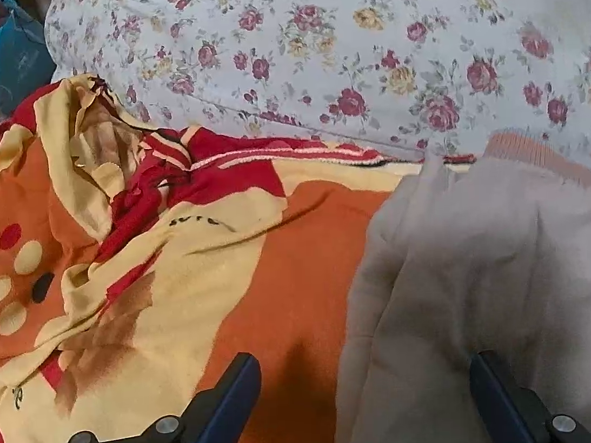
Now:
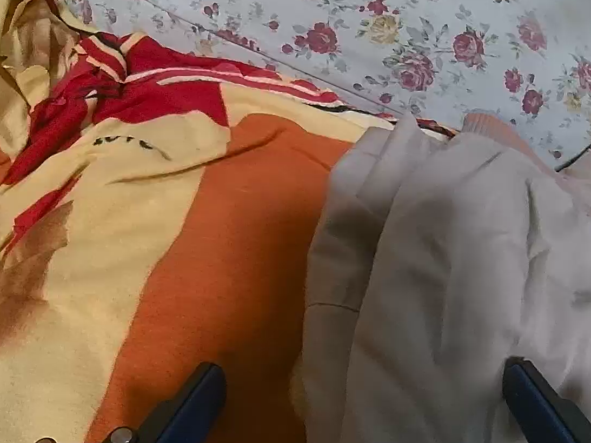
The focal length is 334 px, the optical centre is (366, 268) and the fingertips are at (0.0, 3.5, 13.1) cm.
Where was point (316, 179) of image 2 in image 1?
[363, 230]
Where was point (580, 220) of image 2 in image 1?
out of view
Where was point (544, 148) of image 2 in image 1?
[584, 153]
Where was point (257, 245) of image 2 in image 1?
[313, 293]
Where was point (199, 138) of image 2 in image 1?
[258, 209]
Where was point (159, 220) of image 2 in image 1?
[230, 281]
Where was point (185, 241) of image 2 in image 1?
[252, 295]
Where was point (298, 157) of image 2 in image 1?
[346, 213]
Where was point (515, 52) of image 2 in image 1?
[525, 66]
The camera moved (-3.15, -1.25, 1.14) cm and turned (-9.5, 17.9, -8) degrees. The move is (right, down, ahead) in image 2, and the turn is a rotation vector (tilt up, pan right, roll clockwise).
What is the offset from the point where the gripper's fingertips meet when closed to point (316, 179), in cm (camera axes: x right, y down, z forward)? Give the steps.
In image 1: (363, 230)
Lens distortion: small
Without the rotation = (363, 230) rotated by (9.5, -17.9, 8) degrees = (263, 161)
Disparity in x = 263 − 316 = -53 px
Pixels from centre = 263 − 366 = -103 px
Depth = (focal length × move right − pixels from centre × move ahead) / disparity = (334 × (-3.15) − (-103) × 1.14) / (-53) = (-1052.1 − (-117.42)) / (-53) = -934.68 / (-53) = 17.6 cm
Right of the camera ≈ -2.7 cm
Down from the camera ≈ -4.9 cm
From the fingertips = (right, down, depth) − fingertips = (-2.7, -4.9, 17.6) − (0.0, 3.5, 13.1) = (-2.7, -8.4, 4.5) cm
Is that point where the fingertips would close? no
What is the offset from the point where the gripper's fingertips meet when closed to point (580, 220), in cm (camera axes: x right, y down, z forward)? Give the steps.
In image 1: out of view, so can't triangulate
Depth by eye ≈ 14.1 cm
Right of the camera ≈ 10.7 cm
Down from the camera ≈ -2.4 cm
From the fingertips = (right, down, depth) − fingertips = (10.7, -2.4, 14.1) − (0.0, 3.5, 13.1) = (10.7, -5.9, 1.0) cm
Is that point where the fingertips would close? no
